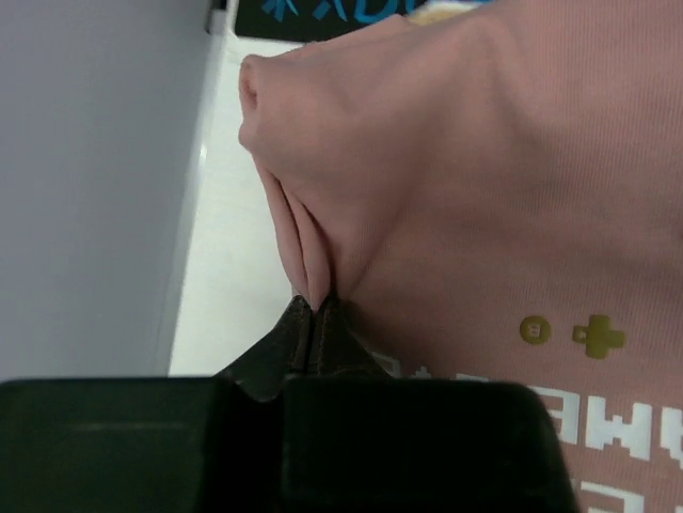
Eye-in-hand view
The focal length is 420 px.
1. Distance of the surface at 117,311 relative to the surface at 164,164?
0.078 meters.
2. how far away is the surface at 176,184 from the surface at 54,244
0.058 meters.
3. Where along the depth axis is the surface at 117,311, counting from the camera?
0.210 meters.
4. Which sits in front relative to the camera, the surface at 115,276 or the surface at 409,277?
The surface at 409,277.
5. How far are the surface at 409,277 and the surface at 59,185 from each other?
0.150 meters.
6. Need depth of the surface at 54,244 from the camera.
0.181 meters.
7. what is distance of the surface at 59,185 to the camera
0.175 meters.
